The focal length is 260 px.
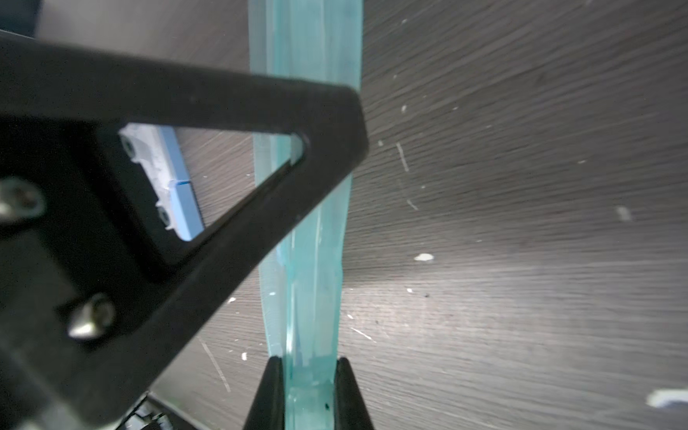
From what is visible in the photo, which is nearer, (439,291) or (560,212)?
(560,212)

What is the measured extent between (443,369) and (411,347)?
0.067 ft

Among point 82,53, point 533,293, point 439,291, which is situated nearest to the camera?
point 82,53

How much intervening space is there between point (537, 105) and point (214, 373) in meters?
0.42

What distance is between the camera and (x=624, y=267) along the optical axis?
0.388 feet

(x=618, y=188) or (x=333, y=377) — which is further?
(x=618, y=188)

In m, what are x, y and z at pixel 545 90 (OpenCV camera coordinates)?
(0.085, -0.049, 0.122)

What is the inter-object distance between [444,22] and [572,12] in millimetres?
48

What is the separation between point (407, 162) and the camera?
0.513 ft

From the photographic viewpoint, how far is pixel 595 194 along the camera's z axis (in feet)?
0.39

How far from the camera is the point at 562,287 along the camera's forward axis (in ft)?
0.42

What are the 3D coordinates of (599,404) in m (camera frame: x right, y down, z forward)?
(0.116, 0.081, 0.129)

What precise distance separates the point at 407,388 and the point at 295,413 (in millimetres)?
135

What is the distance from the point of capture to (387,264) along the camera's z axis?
6.84 inches

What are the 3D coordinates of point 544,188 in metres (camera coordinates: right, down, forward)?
(0.089, -0.011, 0.127)

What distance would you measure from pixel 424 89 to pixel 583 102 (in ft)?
0.21

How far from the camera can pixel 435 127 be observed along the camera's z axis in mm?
146

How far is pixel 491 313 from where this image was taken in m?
0.15

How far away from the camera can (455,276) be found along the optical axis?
153 mm

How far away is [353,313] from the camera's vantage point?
0.640ft

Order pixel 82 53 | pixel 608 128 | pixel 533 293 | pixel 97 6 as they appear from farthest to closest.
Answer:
pixel 97 6 → pixel 533 293 → pixel 608 128 → pixel 82 53

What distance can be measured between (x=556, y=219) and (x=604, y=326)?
0.05 meters

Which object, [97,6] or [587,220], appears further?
[97,6]
